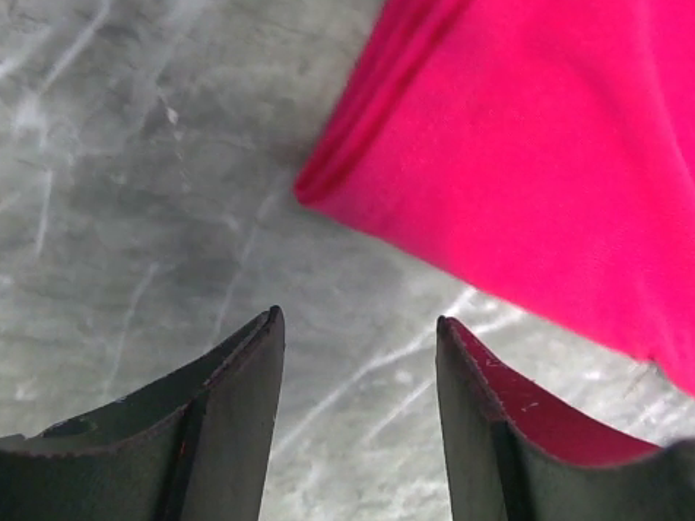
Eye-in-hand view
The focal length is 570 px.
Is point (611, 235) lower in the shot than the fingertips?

no

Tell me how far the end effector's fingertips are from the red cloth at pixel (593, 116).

9.4 centimeters

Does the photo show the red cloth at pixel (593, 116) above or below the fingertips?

above

